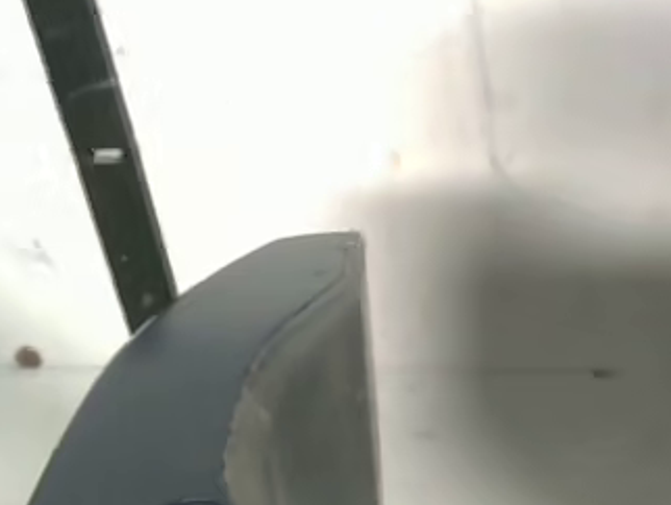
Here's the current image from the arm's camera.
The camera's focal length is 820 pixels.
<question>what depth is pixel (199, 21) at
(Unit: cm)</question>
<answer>20.1 cm</answer>
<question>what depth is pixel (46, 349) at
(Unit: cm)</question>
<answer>25.7 cm</answer>
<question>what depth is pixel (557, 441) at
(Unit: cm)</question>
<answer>23.0 cm</answer>
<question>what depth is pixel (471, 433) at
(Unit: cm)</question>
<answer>23.5 cm</answer>
